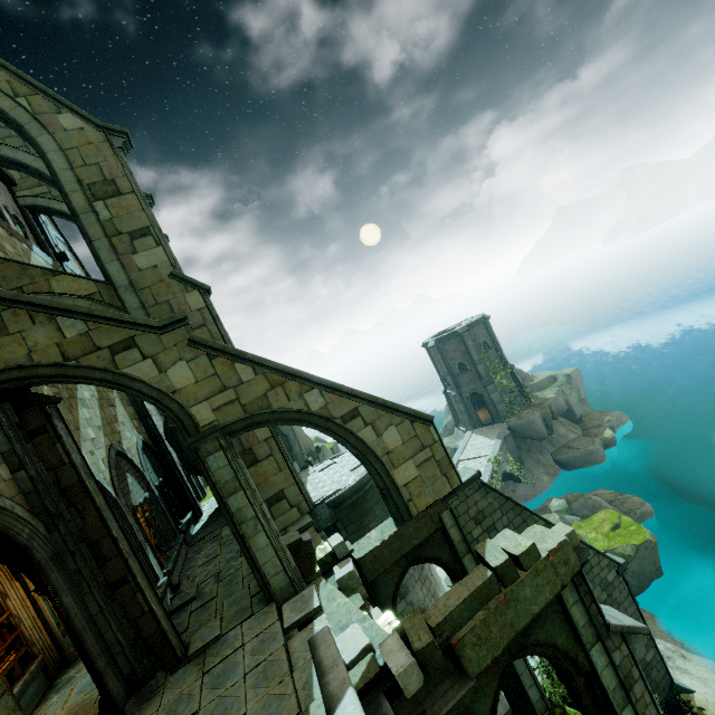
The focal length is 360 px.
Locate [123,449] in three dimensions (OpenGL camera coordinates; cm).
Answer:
(-953, -375, -1455)

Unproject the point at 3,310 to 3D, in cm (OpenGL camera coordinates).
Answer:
(-775, 104, -784)

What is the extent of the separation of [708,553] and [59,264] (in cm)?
4151

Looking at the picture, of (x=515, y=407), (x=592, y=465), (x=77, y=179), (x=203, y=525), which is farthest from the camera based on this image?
(x=515, y=407)

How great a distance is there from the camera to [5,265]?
37.4 ft

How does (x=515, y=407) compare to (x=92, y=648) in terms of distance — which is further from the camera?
(x=515, y=407)

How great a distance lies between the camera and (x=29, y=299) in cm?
786

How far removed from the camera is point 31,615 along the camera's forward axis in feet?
34.9

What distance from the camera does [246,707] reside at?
249 inches

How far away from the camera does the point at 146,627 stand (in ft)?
26.9

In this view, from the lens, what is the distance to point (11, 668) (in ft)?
31.6

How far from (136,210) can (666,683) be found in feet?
83.7

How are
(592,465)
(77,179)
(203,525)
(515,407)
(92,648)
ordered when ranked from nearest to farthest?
1. (92,648)
2. (77,179)
3. (203,525)
4. (592,465)
5. (515,407)

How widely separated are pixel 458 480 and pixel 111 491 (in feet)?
36.6

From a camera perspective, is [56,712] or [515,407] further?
[515,407]

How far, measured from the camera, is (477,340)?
34.7 metres

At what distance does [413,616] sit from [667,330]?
78533 mm

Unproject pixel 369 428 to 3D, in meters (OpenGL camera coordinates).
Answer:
(0.34, -2.04, -10.30)

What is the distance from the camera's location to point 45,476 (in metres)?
7.89

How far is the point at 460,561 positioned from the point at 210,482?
7.60m

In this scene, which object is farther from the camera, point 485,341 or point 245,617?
point 485,341

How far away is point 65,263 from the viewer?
2006 cm

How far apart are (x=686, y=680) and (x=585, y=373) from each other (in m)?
68.9
